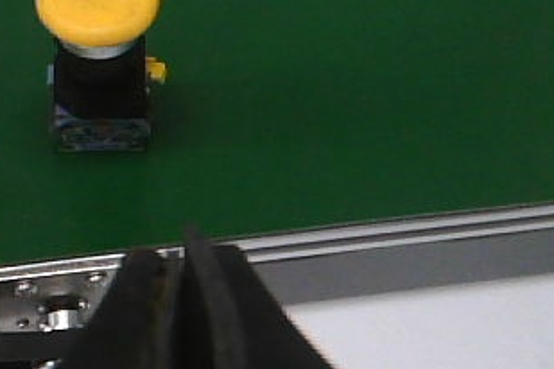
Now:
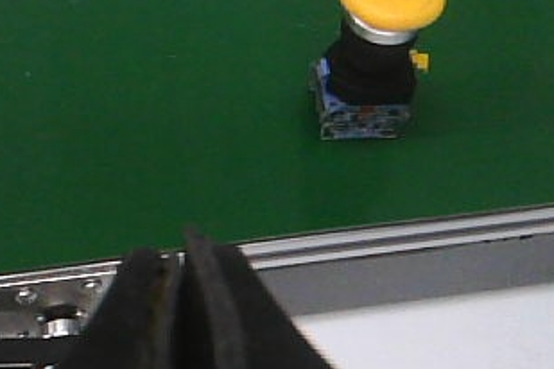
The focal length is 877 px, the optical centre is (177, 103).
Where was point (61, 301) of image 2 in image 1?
[64, 292]
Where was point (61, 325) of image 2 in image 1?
[63, 316]
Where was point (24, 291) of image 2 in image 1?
[23, 284]
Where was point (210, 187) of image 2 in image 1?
[222, 173]
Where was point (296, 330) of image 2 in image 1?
on the gripper
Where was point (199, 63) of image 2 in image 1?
[212, 35]
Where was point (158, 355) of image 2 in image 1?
on the gripper
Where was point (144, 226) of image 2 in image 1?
[151, 216]
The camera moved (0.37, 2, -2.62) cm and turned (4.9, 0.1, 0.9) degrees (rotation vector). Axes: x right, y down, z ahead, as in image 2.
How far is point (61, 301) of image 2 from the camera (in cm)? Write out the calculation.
Match in image 1: (64, 292)
Lens distortion: small
With the camera's turn undone = (64, 292) rotated by (-4.9, -0.1, -0.9) degrees = (64, 374)
Disparity in y = 374 − 301 = 73 px
Pixels from centre = 374 − 103 = 271 px
Depth = (focal length × move down − pixels from centre × move ahead) ÷ disparity = (877 × 2 − 271 × (-2.62)) ÷ 73 = (1754 − (-710.02)) ÷ 73 = 2464.02 ÷ 73 = 33.8 cm
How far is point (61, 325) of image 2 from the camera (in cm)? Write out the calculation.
Match in image 1: (63, 316)
Lens distortion: small
With the camera's turn undone = (63, 316) rotated by (-4.9, -0.1, -0.9) degrees = (63, 399)
Disparity in y = 399 − 325 = 74 px
Pixels from centre = 399 − 103 = 296 px
Depth = (focal length × move down − pixels from centre × move ahead) ÷ disparity = (877 × 2 − 296 × (-2.62)) ÷ 74 = (1754 − (-775.52)) ÷ 74 = 2529.52 ÷ 74 = 34.2 cm
